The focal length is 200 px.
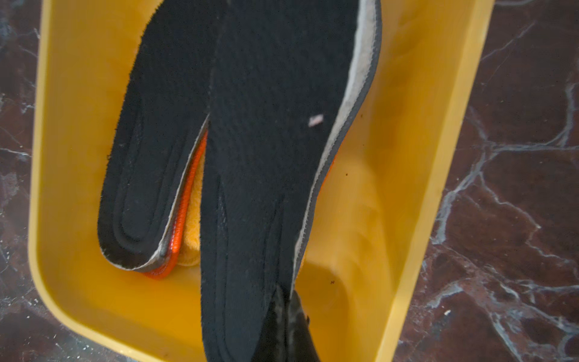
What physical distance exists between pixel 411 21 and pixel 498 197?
0.142 metres

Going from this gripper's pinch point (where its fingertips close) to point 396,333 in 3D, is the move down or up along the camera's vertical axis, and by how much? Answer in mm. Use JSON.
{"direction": "down", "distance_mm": 24}

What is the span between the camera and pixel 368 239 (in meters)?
0.151

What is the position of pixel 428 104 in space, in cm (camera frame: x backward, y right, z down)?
(-11.3, 8.1, -4.0)

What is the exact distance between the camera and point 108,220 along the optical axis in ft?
0.564

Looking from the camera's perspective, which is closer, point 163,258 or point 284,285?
point 284,285

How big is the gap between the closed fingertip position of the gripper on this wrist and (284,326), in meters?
0.024

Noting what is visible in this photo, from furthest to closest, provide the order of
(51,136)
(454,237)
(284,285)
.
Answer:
(454,237) > (51,136) > (284,285)

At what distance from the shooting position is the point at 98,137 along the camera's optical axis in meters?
0.166

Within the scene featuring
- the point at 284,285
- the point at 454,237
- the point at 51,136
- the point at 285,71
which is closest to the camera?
the point at 285,71

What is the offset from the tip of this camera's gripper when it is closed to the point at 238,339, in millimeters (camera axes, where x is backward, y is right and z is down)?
(-22, -26, 33)

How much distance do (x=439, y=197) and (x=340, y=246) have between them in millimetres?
91

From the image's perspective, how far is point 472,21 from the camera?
0.306ft

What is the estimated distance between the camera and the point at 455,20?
10.3 centimetres

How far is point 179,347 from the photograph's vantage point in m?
0.142

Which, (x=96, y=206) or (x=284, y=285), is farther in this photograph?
(x=96, y=206)

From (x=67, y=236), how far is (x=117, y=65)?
0.134m

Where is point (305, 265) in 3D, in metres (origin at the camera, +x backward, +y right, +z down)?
(-0.184, 0.021, 0.070)

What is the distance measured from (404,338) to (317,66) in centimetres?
22.2

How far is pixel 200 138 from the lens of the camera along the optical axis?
0.155 m

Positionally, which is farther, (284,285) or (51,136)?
(51,136)

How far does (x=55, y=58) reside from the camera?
0.446ft

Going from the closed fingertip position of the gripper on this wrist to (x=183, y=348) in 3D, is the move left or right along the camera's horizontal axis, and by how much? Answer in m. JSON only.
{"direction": "left", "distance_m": 0.069}

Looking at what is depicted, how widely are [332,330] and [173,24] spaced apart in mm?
246

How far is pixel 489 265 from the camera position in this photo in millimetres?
164

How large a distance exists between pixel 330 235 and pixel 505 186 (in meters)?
0.140

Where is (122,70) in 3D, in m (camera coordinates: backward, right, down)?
(-0.173, -0.136, -0.089)
